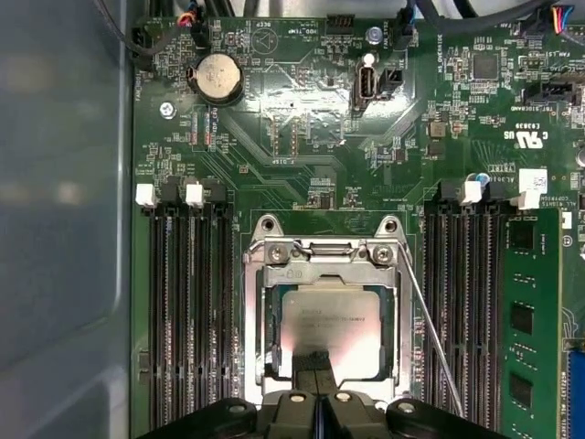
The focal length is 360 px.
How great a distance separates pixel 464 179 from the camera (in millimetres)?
166

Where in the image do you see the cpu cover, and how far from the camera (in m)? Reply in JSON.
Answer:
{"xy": [320, 271], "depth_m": 0.159}

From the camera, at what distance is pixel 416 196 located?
0.544ft

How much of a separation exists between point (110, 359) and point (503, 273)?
0.569 ft

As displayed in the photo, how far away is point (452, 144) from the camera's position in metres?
0.166

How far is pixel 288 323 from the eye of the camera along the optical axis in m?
0.158

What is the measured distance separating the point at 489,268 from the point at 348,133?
0.288ft

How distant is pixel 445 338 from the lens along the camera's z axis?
163 mm

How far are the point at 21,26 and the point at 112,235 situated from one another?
0.266ft

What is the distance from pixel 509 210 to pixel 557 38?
0.281 feet

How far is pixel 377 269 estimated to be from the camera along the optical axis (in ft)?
0.523

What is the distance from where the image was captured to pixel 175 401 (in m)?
0.163

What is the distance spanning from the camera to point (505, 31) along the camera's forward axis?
16.6 cm

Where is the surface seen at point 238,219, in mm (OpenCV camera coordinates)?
(-24, -2, 166)

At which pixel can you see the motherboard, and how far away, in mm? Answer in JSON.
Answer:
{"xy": [302, 137], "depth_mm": 166}

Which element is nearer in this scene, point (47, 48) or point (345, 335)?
point (47, 48)

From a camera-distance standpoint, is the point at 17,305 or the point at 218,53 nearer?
the point at 17,305

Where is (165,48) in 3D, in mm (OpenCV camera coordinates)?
(-58, -81, 167)
